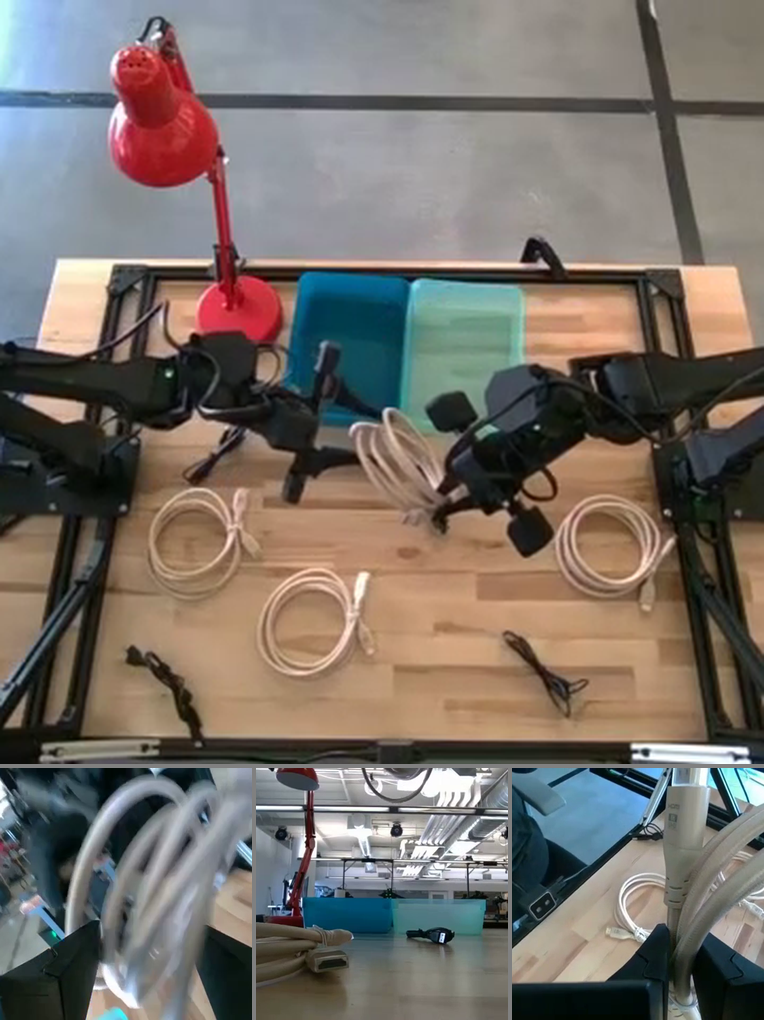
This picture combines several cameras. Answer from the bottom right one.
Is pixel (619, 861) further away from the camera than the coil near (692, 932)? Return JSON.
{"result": true}

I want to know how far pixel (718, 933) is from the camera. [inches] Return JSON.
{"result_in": 16.5}

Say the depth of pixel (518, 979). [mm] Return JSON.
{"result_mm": 370}

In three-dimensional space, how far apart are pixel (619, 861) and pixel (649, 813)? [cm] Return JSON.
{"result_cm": 16.8}

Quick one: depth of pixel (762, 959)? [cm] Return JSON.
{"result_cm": 38.9}

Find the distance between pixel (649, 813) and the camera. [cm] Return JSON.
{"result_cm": 58.4}

